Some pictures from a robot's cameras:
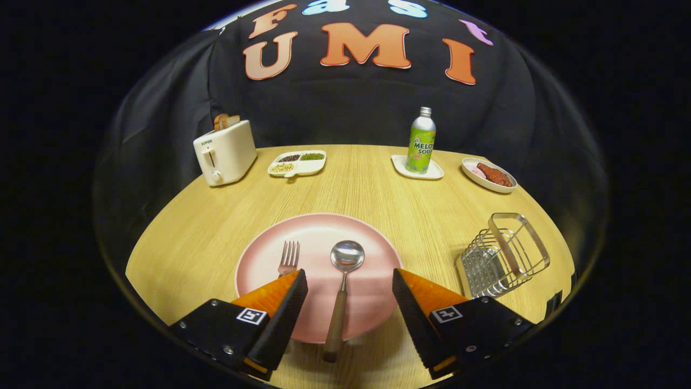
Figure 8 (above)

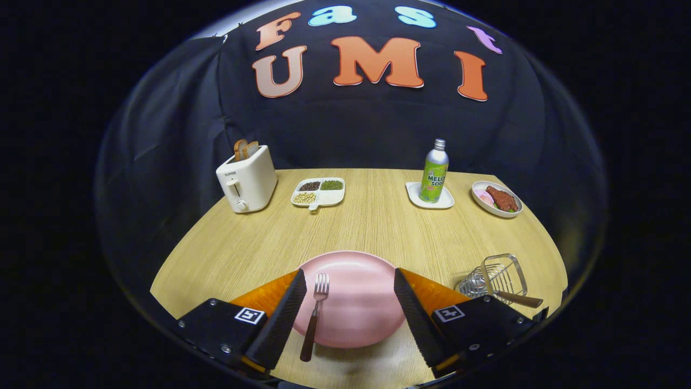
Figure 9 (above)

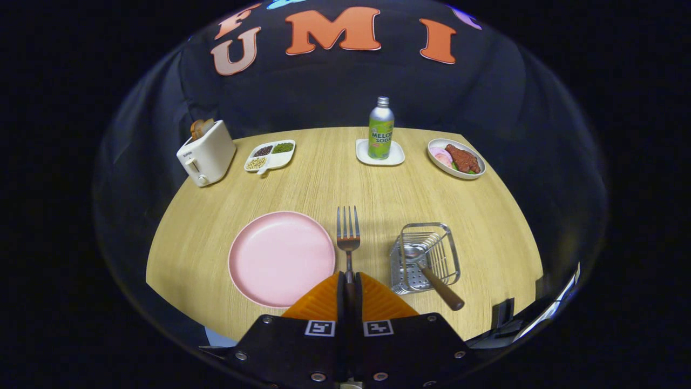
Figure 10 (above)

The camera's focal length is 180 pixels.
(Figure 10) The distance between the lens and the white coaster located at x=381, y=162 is 18.4 in.
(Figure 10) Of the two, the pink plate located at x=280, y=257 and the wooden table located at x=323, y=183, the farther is the wooden table.
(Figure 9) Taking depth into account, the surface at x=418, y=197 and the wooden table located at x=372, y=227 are 7.7 in apart.
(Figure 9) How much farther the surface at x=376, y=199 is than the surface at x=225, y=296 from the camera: 11.2 in.
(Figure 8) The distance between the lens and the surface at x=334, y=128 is 27.2 in.
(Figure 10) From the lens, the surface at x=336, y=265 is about 11.1 in away.
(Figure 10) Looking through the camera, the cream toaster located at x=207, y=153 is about 14.1 in away.
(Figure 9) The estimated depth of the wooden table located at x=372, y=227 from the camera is 16.1 in.
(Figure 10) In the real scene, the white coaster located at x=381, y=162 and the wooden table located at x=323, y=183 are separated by 6.8 in, point to point.
